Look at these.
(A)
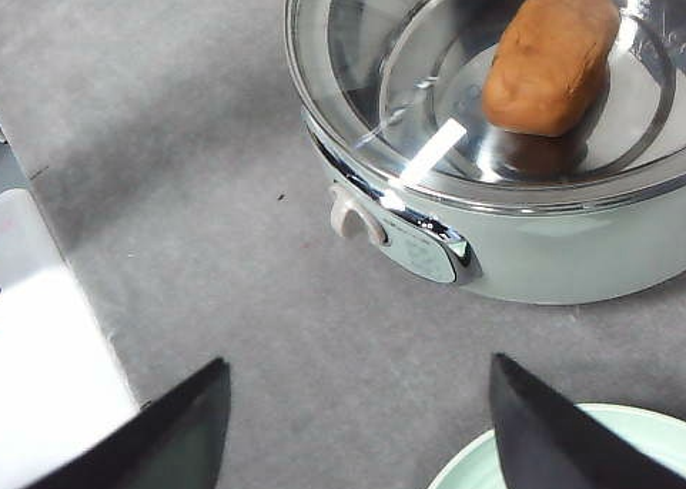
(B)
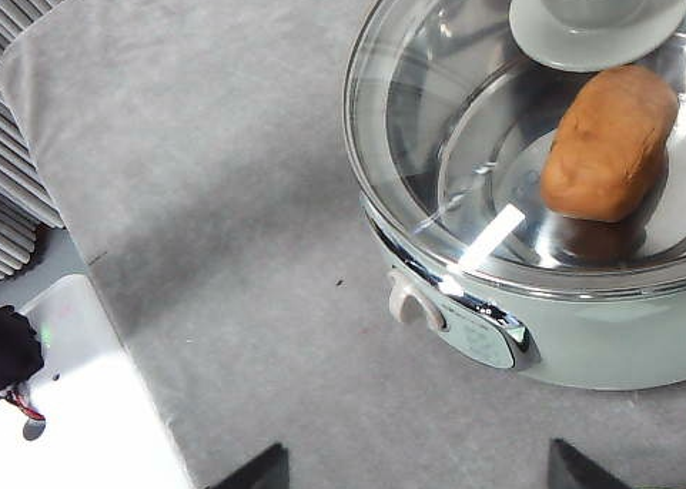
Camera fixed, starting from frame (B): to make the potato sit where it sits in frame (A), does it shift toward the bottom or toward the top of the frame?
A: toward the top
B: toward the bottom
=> A
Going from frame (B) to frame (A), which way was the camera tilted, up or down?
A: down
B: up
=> A
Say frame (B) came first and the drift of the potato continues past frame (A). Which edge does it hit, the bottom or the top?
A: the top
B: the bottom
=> A
